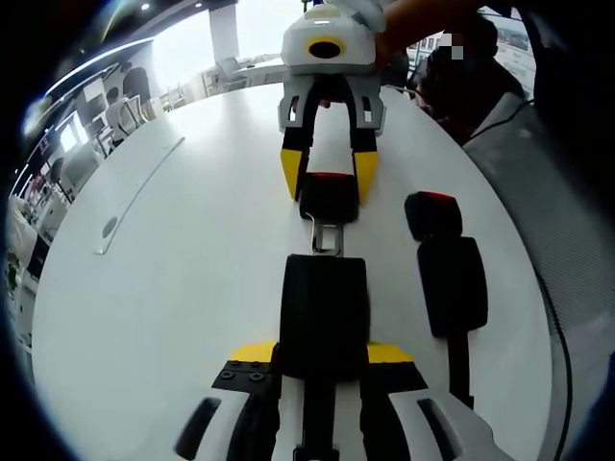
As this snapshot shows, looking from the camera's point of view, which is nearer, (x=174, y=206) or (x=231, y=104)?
(x=174, y=206)

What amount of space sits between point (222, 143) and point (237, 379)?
344 millimetres

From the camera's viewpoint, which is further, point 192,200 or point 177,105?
point 177,105

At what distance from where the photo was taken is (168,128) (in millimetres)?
408

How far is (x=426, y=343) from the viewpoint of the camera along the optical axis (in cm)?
12.2

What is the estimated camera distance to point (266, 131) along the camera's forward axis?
11.77 inches

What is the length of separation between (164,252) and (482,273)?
291mm

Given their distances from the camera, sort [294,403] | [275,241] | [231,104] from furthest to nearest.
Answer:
[231,104], [275,241], [294,403]

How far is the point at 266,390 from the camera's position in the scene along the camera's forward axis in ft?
0.202

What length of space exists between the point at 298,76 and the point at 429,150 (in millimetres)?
235

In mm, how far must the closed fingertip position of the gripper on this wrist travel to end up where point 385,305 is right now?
54

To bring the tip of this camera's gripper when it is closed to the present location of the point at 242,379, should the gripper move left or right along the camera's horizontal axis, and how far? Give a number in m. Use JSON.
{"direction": "left", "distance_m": 0.034}

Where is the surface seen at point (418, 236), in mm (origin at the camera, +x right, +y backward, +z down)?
(86, -161, -9)

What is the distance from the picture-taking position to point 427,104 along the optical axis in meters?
0.627

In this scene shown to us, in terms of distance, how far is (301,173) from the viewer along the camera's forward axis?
18.2 cm

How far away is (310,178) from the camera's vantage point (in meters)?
0.177

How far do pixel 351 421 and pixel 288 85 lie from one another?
10.88 inches

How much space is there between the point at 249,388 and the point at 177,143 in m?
0.470

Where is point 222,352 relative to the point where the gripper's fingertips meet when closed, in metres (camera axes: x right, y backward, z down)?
(-0.073, -0.005, 0.018)

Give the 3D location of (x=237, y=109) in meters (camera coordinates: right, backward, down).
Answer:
(-0.204, -0.399, -0.349)

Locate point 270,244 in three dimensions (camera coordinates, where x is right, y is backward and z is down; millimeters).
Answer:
(-41, -171, -2)

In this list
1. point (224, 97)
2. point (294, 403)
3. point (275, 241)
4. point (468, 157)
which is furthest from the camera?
point (224, 97)

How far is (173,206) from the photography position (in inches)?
8.05

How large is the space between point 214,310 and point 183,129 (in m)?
0.499

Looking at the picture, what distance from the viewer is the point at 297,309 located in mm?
110

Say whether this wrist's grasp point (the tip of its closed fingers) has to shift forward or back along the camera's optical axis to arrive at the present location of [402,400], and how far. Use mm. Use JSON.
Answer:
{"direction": "back", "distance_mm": 65}

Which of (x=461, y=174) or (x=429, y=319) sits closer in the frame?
(x=429, y=319)
